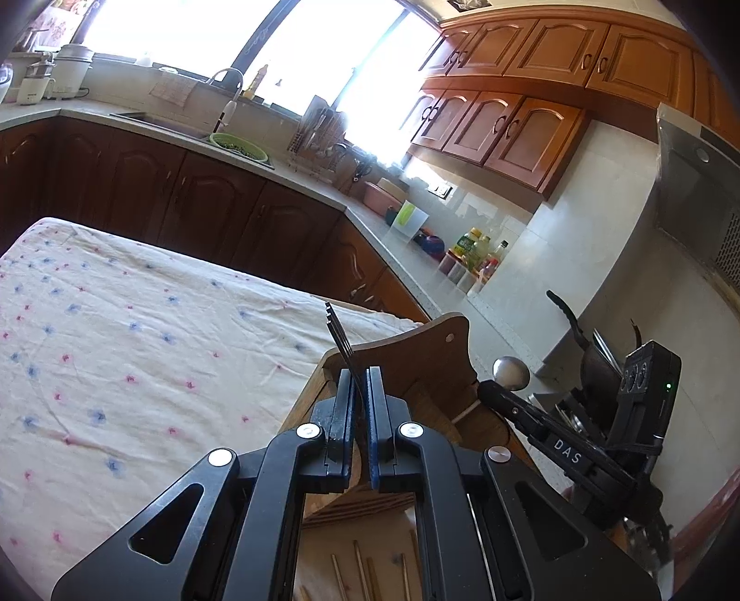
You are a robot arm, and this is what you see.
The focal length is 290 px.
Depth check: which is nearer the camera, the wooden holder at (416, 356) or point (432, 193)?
The wooden holder at (416, 356)

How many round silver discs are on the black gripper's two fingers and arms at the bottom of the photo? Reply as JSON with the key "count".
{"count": 4}

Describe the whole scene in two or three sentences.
This is a tilted view of a kitchen with brown wooden cabinets, a long counter and bright windows. A table with a flower-patterned cloth is in front, and a black gripper holds a dark fork over a wooden container. Bottles and jars stand on the counter, and pans and utensils are off to the right.

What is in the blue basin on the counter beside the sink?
The basin beside the sink is green, not blue, and it seems to hold something leafy and green.

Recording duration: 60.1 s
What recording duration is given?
60.1 s

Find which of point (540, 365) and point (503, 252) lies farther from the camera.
Point (503, 252)

